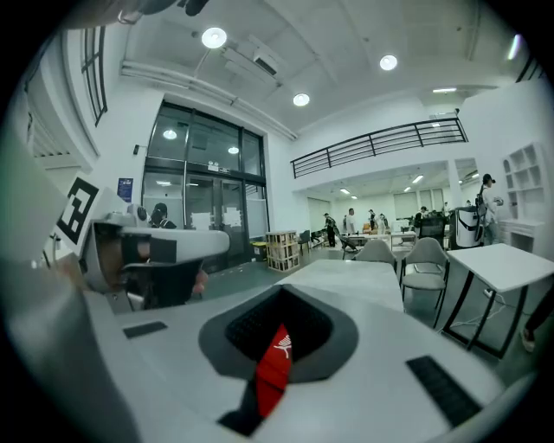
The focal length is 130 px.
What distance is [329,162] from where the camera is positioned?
13.598ft

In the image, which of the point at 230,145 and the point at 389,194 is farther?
the point at 389,194

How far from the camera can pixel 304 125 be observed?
4.468 m

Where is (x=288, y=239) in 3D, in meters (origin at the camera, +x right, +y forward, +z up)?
(0.172, 2.999, -0.425)

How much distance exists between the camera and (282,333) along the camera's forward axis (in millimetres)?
291

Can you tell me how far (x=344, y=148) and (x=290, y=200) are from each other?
2.631m

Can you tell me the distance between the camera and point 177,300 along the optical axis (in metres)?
0.114

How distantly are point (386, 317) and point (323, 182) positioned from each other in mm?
4437

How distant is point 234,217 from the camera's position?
3.494m

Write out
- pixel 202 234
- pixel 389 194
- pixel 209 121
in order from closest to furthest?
1. pixel 202 234
2. pixel 209 121
3. pixel 389 194

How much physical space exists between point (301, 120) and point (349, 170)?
8.692ft

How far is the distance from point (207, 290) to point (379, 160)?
5.215m

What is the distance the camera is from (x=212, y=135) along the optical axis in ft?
10.358

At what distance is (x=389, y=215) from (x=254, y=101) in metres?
6.716

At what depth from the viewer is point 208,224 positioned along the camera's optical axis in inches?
116.59

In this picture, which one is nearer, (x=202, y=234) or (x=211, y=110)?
(x=202, y=234)

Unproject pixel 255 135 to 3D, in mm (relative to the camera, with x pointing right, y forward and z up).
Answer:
(-933, 4255, 3138)

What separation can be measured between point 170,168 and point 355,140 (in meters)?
5.194

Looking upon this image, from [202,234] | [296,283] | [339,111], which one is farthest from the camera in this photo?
[339,111]

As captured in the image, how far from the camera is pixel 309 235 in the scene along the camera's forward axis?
4101 mm

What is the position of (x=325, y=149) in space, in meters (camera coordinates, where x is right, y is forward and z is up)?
(1.544, 4.162, 2.534)

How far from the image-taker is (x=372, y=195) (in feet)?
16.979

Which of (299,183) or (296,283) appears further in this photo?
(299,183)
